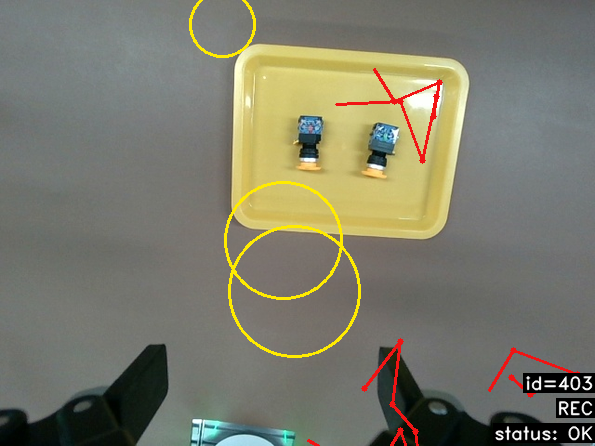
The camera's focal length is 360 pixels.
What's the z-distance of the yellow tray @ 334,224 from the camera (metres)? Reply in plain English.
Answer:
The yellow tray @ 334,224 sits about 0.562 m away.
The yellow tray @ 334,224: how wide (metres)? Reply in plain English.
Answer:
Around 0.332 m across.
